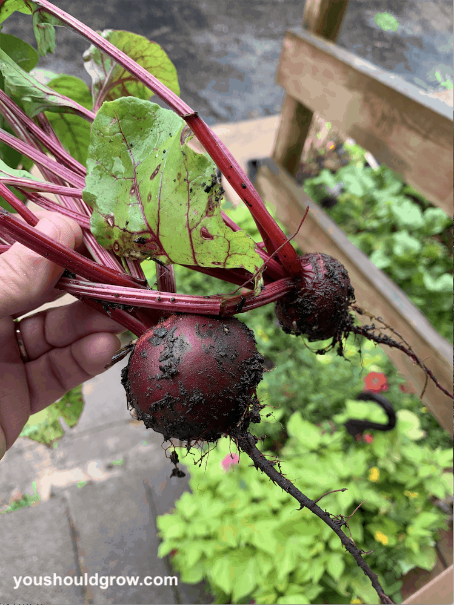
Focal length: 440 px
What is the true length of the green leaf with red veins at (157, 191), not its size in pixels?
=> around 9.2 centimetres
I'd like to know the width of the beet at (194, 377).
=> around 5.6 centimetres
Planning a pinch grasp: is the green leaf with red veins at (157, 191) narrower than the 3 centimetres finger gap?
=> no
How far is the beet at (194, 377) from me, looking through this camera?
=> around 18.4 centimetres
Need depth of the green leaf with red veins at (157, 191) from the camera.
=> around 16.7 centimetres
